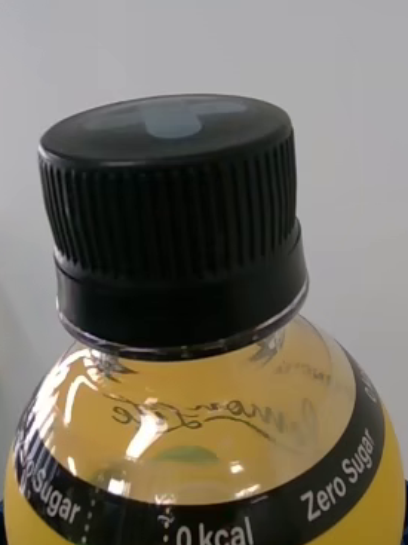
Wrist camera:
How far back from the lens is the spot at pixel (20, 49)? 57.9cm.
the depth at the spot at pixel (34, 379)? 74.8cm.
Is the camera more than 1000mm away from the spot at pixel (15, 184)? Nope.
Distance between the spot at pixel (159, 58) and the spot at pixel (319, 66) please 14.8cm.
